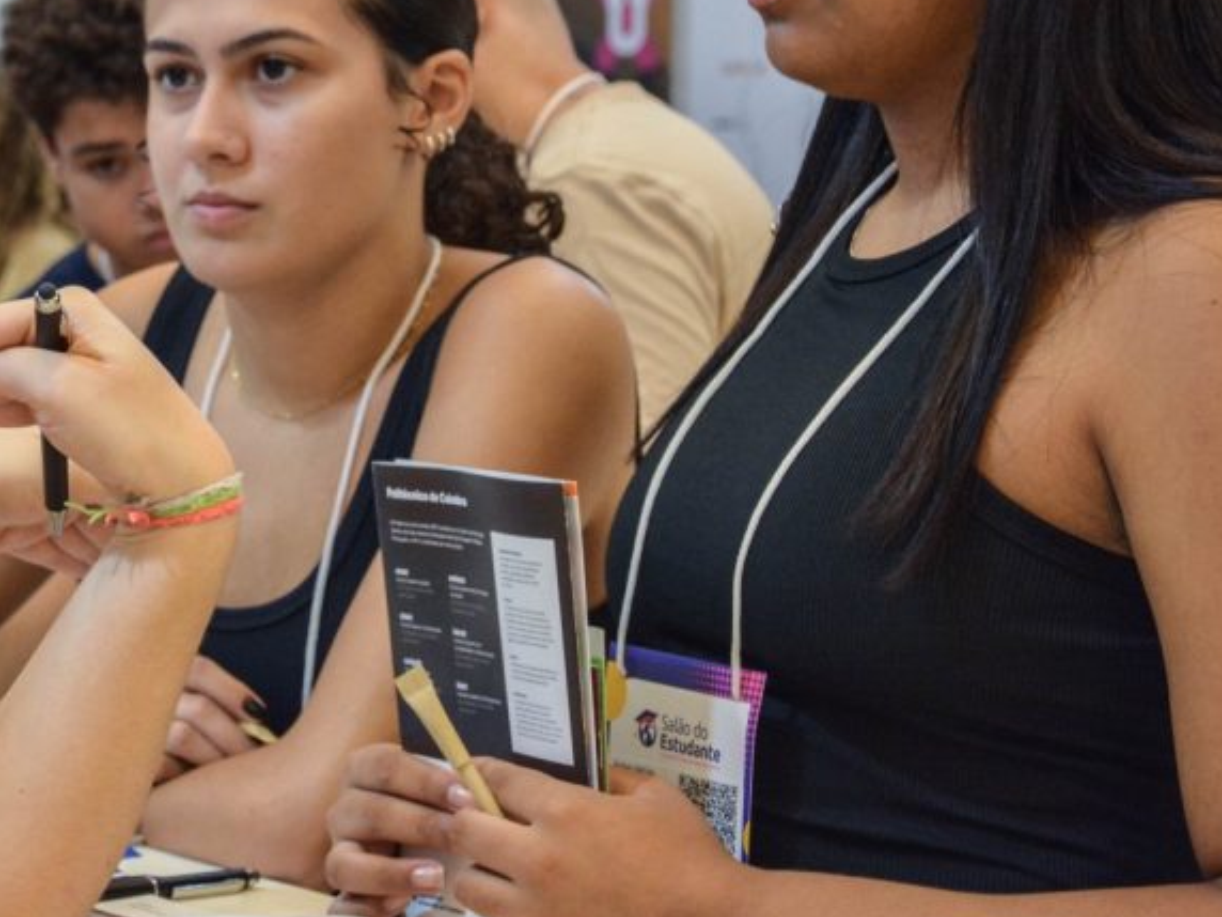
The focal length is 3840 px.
Looking at this photo, what's the depth of the beaded bracelet @ (169, 507) (meters)? -> I'd say 1.44 m.
Can you estimate how far the lanyard cord @ (795, 441) is from the beaded bracelet @ (169, 507) (meters)? -> Estimated: 0.27 m.
Give me the direct distance from the black brochure @ (492, 610) to the event badge @ (688, 732). Report lengths in meters. -> It's about 0.10 m.
